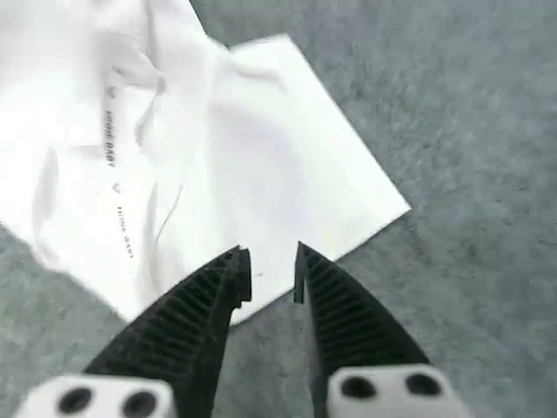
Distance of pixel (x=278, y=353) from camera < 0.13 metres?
no
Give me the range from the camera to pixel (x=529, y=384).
~0.198 metres
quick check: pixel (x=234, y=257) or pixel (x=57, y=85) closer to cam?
pixel (x=234, y=257)
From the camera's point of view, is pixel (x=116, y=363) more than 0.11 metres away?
no
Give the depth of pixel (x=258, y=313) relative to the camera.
~0.210 metres
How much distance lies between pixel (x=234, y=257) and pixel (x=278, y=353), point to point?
~0.104 metres
